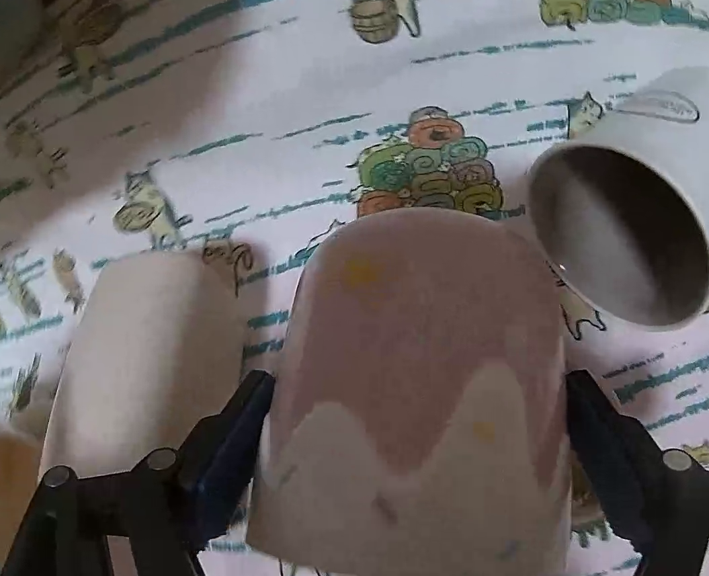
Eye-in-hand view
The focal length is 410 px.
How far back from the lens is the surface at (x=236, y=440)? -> 0.087m
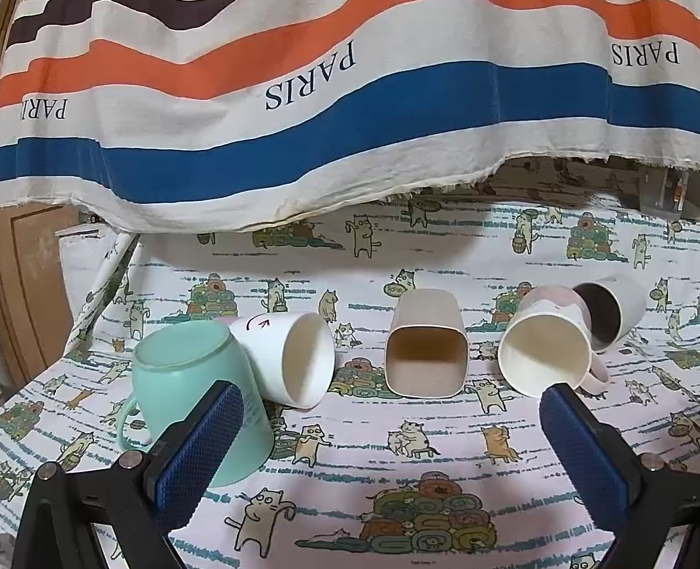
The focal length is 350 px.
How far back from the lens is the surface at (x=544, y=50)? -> 0.281m
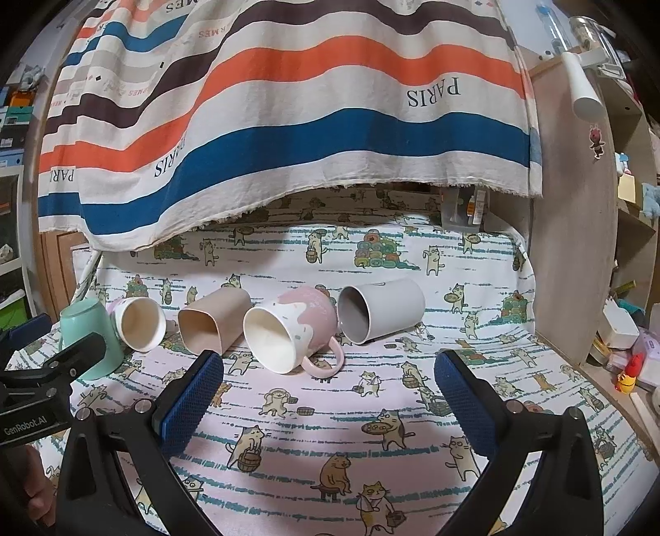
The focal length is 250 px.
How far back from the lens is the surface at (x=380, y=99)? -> 0.296m
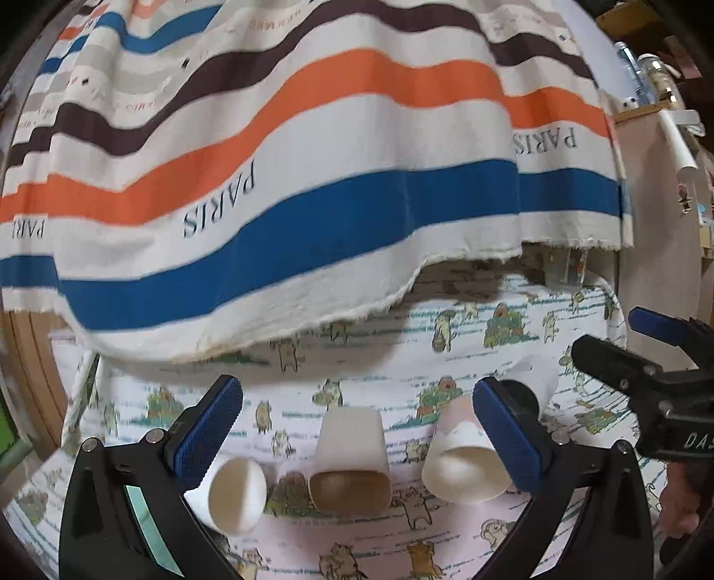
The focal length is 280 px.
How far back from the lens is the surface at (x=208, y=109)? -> 0.233m
